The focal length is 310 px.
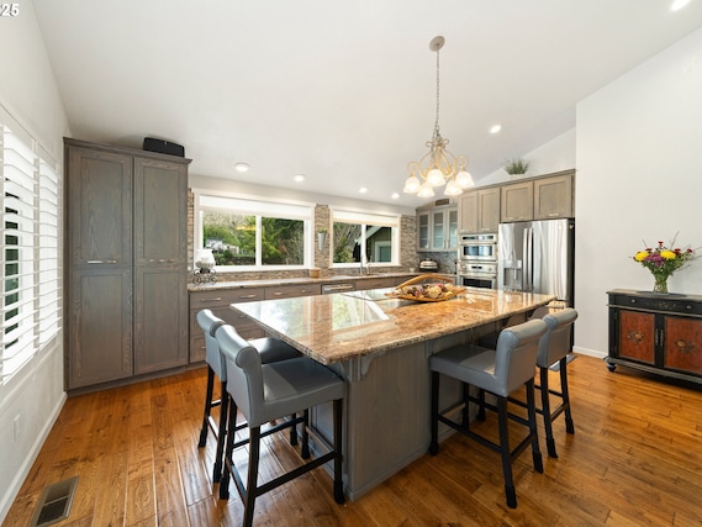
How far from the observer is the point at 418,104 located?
11.1ft

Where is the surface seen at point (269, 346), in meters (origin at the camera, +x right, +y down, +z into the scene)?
(-0.54, 0.55, 2.09)

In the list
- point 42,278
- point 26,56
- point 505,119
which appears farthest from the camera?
point 505,119

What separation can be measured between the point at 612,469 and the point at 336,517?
1.67 m

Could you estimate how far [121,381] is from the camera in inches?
120

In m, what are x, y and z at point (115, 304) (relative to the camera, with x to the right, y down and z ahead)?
(-2.19, 0.38, 2.94)

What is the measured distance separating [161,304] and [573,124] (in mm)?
5640

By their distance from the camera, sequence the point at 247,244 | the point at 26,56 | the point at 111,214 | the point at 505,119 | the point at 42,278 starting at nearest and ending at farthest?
the point at 26,56 → the point at 42,278 → the point at 111,214 → the point at 505,119 → the point at 247,244

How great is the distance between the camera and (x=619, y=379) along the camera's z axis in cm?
315

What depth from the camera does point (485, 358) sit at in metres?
1.92

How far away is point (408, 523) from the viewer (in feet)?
4.83

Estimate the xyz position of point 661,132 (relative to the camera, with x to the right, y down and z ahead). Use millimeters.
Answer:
(3360, -1410, 3273)

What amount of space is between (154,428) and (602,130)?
5478 millimetres

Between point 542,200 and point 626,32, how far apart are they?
184cm

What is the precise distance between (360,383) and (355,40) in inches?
102

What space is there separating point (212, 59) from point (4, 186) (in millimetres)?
1641

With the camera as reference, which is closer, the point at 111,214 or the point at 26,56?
the point at 26,56

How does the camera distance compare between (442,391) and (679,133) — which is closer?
(442,391)

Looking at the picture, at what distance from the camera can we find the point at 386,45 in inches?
103

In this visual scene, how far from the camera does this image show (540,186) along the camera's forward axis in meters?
4.18

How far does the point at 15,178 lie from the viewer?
1869mm

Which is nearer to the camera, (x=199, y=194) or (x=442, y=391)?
(x=442, y=391)

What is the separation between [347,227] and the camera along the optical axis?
5.82 m
